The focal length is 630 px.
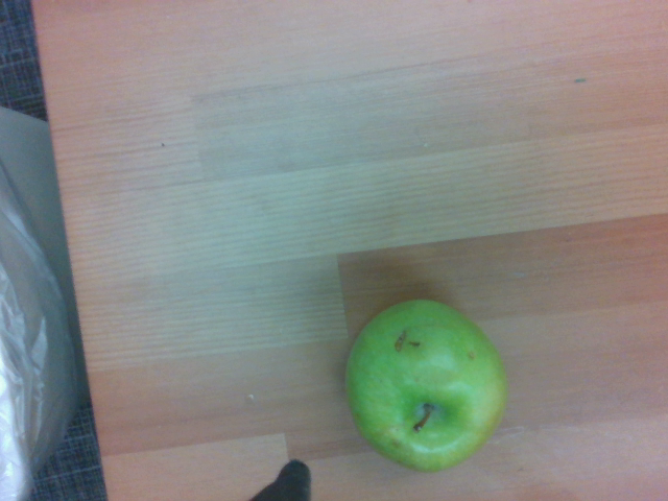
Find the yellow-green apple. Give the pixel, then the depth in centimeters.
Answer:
(427, 385), 24.8 centimeters

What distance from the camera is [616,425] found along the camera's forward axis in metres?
0.295

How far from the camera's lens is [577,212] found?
0.292 m

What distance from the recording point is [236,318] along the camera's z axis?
298mm

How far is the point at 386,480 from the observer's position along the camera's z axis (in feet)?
0.974

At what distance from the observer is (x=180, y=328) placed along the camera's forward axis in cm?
29.8

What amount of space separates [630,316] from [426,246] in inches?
3.87

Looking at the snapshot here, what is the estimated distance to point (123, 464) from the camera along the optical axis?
299mm

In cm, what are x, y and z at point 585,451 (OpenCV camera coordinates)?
(11.6, 9.2, 29.5)

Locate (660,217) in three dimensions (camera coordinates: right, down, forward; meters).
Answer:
(0.149, -0.016, 0.291)

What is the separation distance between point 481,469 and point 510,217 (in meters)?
0.118

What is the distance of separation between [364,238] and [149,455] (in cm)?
14.3

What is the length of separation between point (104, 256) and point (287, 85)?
0.116 meters

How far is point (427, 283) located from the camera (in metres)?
0.296

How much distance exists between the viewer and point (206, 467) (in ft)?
0.976
